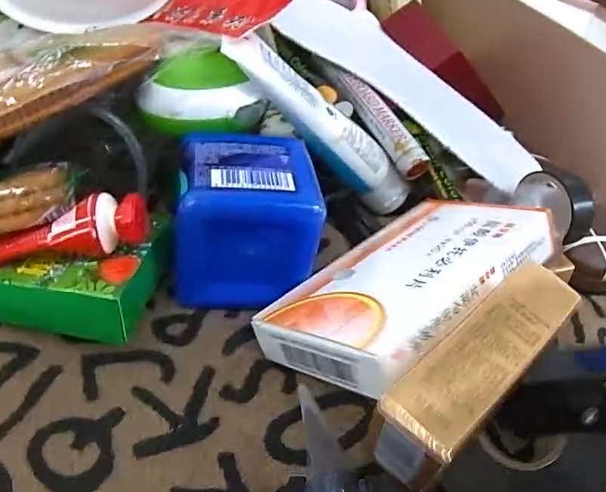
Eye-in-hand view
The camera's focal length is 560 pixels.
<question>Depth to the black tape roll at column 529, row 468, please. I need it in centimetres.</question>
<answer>17.4 centimetres</answer>
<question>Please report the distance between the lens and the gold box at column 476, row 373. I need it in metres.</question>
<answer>0.152 metres</answer>
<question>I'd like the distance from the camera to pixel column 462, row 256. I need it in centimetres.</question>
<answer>20.8 centimetres</answer>
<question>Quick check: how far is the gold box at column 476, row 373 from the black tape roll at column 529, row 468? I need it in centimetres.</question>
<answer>5.5 centimetres</answer>
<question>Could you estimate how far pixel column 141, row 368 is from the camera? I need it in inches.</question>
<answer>7.8 inches</answer>
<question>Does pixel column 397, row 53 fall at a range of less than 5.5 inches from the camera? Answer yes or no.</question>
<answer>No</answer>
